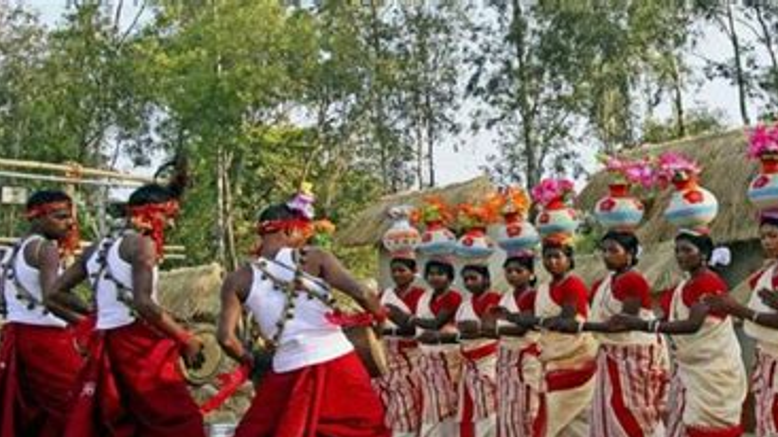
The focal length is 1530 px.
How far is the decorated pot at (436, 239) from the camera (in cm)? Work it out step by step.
Opposite edges: (418, 243), (456, 243)
Real size ≈ 29.0 cm
Size in pixels = 456 - 418 = 38 px
Distance from the camera = focal length × real size / size in pixels = 1530 × 29.0 / 38 = 1167.6 cm
